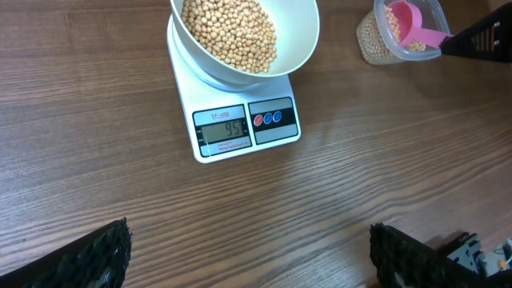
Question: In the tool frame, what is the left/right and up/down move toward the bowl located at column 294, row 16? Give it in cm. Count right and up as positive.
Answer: (4.6, 7.4)

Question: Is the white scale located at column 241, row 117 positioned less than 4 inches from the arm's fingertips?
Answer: nope

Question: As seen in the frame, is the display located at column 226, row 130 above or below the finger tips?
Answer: above

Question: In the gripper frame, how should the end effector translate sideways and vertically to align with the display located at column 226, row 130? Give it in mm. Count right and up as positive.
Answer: (-37, -53)

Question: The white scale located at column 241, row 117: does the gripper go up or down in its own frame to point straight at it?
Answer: down

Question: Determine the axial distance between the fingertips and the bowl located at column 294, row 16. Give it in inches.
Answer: 11.3

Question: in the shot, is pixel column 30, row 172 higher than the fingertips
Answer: yep

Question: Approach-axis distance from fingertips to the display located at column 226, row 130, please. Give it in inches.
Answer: 8.8

